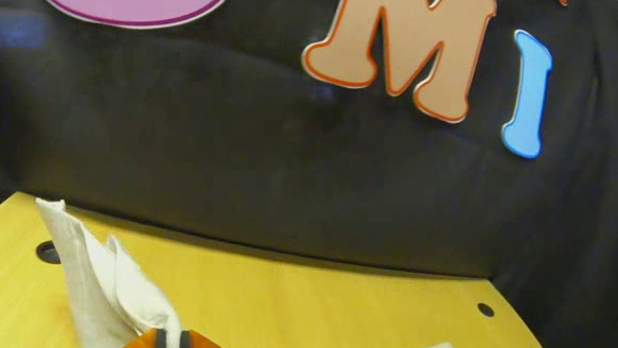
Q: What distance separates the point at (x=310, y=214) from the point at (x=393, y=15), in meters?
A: Around 0.354 m.
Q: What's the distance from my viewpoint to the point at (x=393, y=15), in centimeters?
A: Around 40.5 cm.
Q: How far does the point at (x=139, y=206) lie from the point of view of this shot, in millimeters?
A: Around 458 mm.
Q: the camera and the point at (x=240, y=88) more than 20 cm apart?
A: Yes.
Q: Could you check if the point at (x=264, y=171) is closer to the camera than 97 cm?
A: Yes.
